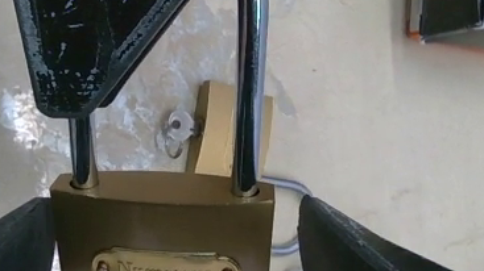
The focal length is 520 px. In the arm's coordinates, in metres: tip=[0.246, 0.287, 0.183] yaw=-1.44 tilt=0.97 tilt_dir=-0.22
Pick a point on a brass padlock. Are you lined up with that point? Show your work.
Brass padlock: pixel (164, 270)
Going straight down, the gripper lands at: (175, 208)
Error right in the picture ≈ -0.010 m
Error up in the picture ≈ -0.014 m
Picture right, in the arm's axes = (cos(yaw), sin(yaw)) = (cos(-1.44), sin(-1.44)) = (0.130, -0.991)
Picture up, in the arm's axes = (-sin(yaw), cos(yaw)) = (0.991, 0.130)
Move = error right × picture right + error up × picture up = -0.010 × (0.130, -0.991) + (-0.014) × (0.991, 0.130) = (-0.015, 0.008) m
New position = tip + move = (0.246, 0.287) + (-0.015, 0.008) = (0.231, 0.295) m
Length of the move = √((-0.015)² + 0.008²) = 0.017 m
Lined up (within 0.02 m)? 0.017 < 0.02, so yes
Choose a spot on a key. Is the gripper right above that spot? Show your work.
Key: pixel (177, 128)
Going straight down, the gripper lands at: (175, 208)
Error right in the picture ≈ 0.080 m
Error up in the picture ≈ 0.032 m
Picture right, in the arm's axes = (cos(yaw), sin(yaw)) = (cos(-1.44), sin(-1.44)) = (0.130, -0.991)
Picture up, in the arm's axes = (-sin(yaw), cos(yaw)) = (0.991, 0.130)
Move = error right × picture right + error up × picture up = 0.080 × (0.130, -0.991) + 0.032 × (0.991, 0.130) = (0.042, -0.075) m
New position = tip + move = (0.246, 0.287) + (0.042, -0.075) = (0.288, 0.212) m
Length of the move = √(0.042² + (-0.075)²) = 0.086 m
Lined up (within 0.02 m)? 0.086 ≥ 0.02, so no
